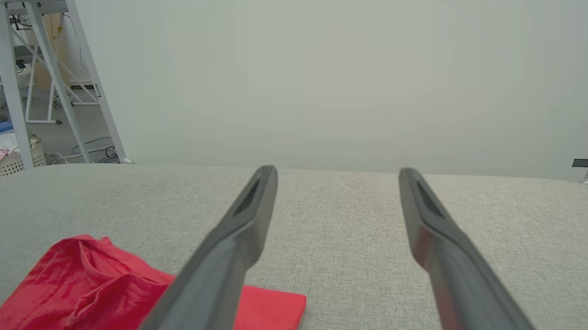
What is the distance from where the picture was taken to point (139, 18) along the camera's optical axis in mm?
709

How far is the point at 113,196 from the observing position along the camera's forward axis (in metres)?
0.476

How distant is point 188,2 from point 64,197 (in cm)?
44.8

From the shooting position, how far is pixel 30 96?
2.394 m

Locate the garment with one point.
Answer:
(84, 304)

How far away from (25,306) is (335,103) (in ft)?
1.878

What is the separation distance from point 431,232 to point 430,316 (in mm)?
215

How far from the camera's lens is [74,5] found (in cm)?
73.4

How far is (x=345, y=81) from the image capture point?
64.6 cm

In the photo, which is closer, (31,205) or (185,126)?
(31,205)

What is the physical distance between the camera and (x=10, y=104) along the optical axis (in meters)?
1.150

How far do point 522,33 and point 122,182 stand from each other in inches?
29.63

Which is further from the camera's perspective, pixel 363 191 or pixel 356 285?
pixel 363 191

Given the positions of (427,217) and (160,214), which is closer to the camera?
(427,217)

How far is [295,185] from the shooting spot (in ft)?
1.515

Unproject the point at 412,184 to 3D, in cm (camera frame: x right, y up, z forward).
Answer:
(3.7, -0.6, 9.4)

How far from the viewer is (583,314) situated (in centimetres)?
22.9

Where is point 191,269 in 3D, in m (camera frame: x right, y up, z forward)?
(-0.023, -0.023, 0.072)
